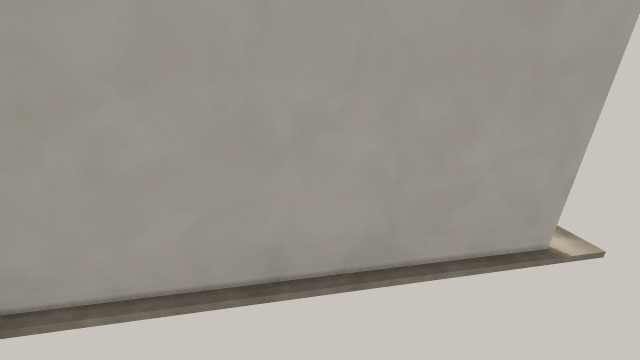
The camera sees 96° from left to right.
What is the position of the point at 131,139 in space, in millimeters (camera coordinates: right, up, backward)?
(-803, 172, -1235)

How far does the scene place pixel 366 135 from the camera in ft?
4.78

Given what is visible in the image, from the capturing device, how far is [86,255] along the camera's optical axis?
1.38 meters

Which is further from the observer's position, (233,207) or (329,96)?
(233,207)

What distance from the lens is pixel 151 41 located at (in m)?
1.12

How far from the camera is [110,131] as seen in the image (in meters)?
1.21

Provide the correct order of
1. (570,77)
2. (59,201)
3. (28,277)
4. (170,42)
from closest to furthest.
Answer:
(170,42) → (59,201) → (28,277) → (570,77)

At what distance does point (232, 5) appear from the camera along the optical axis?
3.715 feet

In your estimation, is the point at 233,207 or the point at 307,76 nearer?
the point at 307,76

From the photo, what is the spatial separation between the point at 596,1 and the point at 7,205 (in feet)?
9.48

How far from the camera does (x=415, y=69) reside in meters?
1.38

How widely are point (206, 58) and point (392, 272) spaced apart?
1.53 metres

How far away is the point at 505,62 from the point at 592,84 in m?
0.62

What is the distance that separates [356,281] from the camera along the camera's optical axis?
5.591 feet

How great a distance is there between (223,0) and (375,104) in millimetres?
775

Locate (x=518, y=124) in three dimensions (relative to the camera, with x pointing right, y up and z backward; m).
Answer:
(1.112, 0.311, -1.625)

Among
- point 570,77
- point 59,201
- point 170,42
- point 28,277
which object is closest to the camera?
point 170,42

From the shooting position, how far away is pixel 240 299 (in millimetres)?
1548

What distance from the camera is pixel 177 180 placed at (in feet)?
4.40

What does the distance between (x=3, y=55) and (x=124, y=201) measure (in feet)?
2.17

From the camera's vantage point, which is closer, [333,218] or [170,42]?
[170,42]

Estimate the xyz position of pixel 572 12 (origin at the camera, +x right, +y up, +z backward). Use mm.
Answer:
(1256, 833, -1443)

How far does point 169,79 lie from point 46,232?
0.90m
